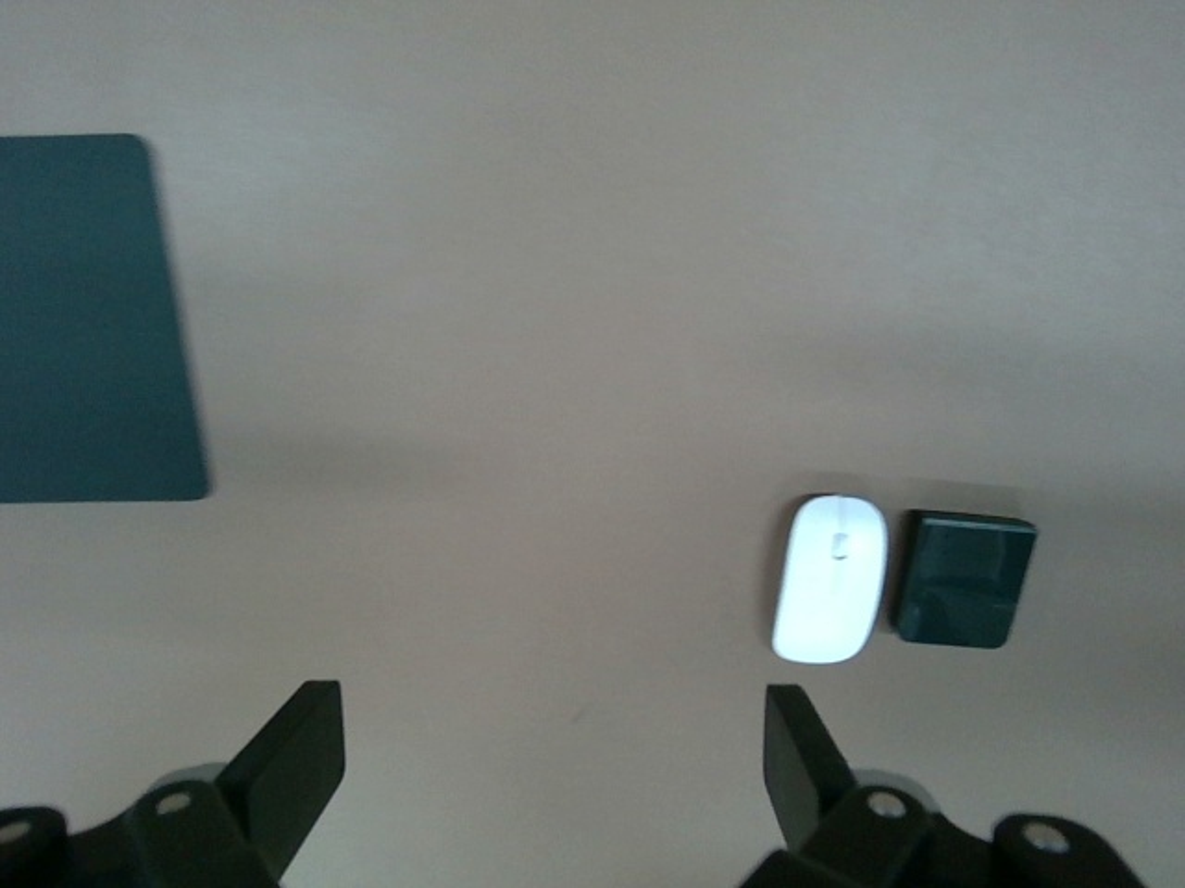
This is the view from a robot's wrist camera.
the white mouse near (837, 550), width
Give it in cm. 5.9 centimetres
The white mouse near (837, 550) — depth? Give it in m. 0.423 metres
